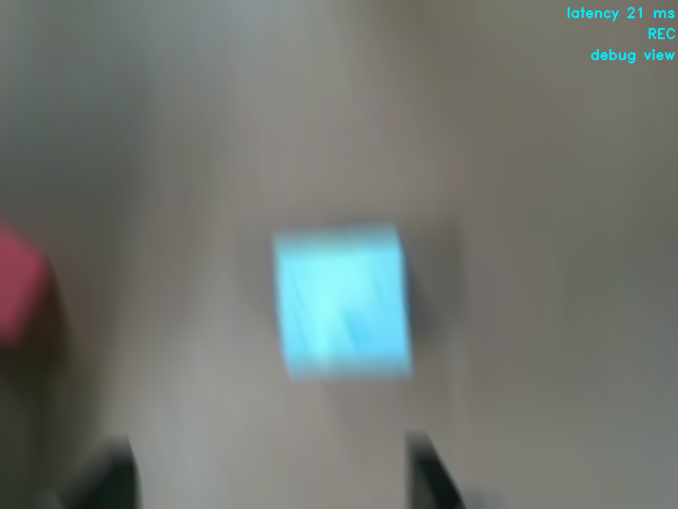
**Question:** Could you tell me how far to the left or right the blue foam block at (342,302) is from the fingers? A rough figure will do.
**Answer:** 1 inch right

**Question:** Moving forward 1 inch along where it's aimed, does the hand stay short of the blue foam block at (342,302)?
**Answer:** yes

